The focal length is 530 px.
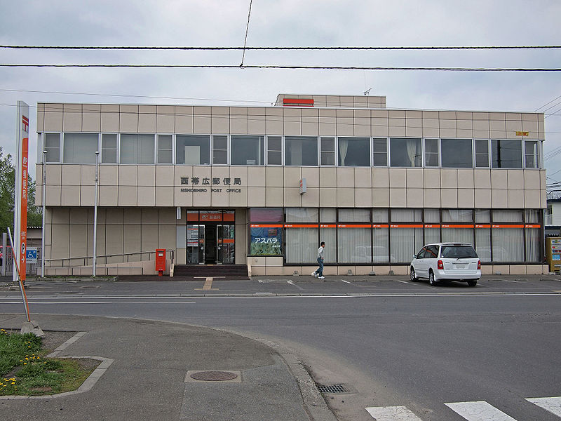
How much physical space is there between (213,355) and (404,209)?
2178 centimetres

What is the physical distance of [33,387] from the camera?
6.25 meters

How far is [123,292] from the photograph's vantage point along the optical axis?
20.1 metres

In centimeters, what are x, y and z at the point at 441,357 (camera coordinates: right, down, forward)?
(272, 248, 890)

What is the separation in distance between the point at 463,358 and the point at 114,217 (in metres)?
23.0

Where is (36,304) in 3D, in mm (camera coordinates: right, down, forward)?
(-7449, 2853, 16047)

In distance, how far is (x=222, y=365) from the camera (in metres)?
7.88

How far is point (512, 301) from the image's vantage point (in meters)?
17.0

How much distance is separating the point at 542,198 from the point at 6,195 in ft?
130

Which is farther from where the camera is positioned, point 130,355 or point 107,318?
point 107,318

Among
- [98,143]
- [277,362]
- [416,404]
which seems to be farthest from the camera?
[98,143]

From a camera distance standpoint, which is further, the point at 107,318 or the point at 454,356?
the point at 107,318

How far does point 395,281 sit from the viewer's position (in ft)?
81.0

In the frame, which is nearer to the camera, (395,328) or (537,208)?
(395,328)

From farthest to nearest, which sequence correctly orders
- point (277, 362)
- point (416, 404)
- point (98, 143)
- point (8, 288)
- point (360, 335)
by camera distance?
1. point (98, 143)
2. point (8, 288)
3. point (360, 335)
4. point (277, 362)
5. point (416, 404)

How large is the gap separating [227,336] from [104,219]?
785 inches

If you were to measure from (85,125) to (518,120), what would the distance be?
2338 centimetres

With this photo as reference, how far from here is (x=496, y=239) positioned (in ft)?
95.6

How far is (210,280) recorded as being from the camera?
24.8m

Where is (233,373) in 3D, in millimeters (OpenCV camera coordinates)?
(-660, 2307, 7449)

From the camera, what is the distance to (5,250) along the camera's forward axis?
1062 inches

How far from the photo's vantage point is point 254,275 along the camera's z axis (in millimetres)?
27312

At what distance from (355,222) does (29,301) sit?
1686cm
